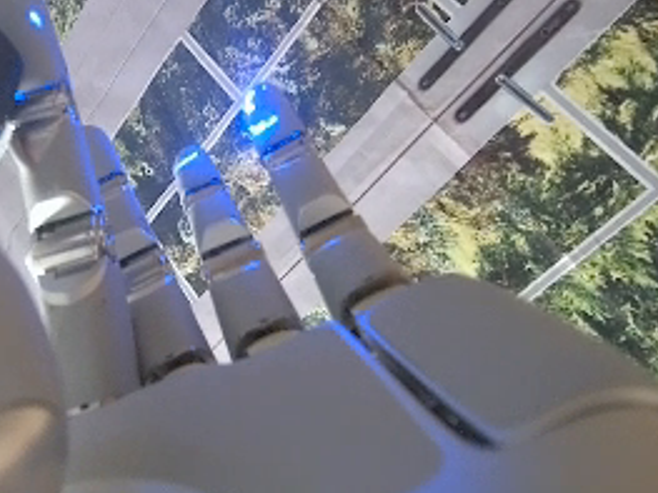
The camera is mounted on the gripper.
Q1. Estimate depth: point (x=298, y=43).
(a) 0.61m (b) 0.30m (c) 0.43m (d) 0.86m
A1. a

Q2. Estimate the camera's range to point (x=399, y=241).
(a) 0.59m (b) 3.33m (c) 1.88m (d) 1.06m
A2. a

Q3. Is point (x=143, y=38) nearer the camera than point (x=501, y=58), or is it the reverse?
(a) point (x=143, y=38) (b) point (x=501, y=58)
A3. b

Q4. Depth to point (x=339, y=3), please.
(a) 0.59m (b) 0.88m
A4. a

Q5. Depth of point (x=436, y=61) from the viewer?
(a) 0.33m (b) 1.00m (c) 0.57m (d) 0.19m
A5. c

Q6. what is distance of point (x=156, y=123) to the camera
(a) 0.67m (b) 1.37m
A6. a

